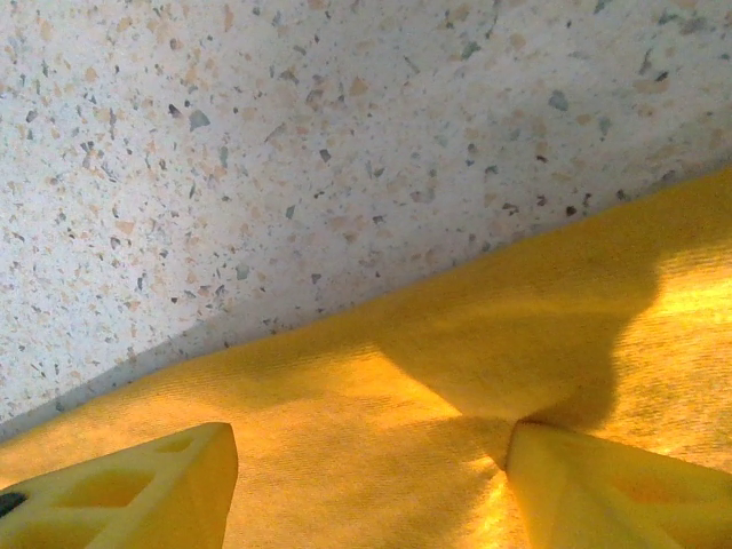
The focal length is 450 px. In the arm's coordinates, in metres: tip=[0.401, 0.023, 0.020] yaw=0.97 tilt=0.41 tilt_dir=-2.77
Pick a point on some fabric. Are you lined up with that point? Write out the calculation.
Fabric: pixel (372, 416)
Going straight down, the gripper lands at: (386, 426)
Gap right in the image ≈ -0.003 m
Gap up in the image ≈ 0.001 m
Image right, in the arm's axes = (cos(yaw), sin(yaw)) = (cos(0.97), sin(0.97)) = (0.565, 0.825)
Image up, in the arm's axes = (-sin(yaw), cos(yaw)) = (-0.825, 0.565)
Move = gap right × image right + gap up × image up = -0.003 × (0.565, 0.825) + 0.001 × (-0.825, 0.565) = (-0.003, -0.002) m
Target = tip + move = (0.401, 0.023) + (-0.003, -0.002) = (0.398, 0.021) m
Distance to move = √((-0.003)² + (-0.002)²) = 0.004 m
Lined up (within 0.02 m)? 0.004 < 0.02, so yes
